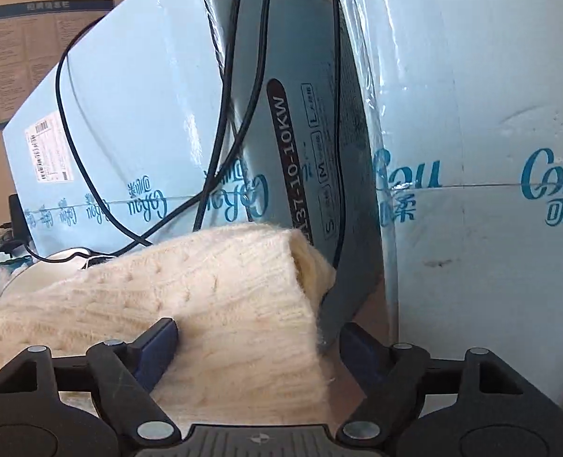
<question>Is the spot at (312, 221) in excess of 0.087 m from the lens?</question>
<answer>yes</answer>
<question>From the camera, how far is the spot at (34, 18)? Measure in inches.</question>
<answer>54.8 in</answer>
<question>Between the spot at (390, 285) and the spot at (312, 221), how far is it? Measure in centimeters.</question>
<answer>8.3 cm</answer>
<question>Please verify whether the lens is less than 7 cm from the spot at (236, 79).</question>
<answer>no</answer>
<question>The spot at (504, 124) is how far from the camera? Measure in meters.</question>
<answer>0.096 m</answer>
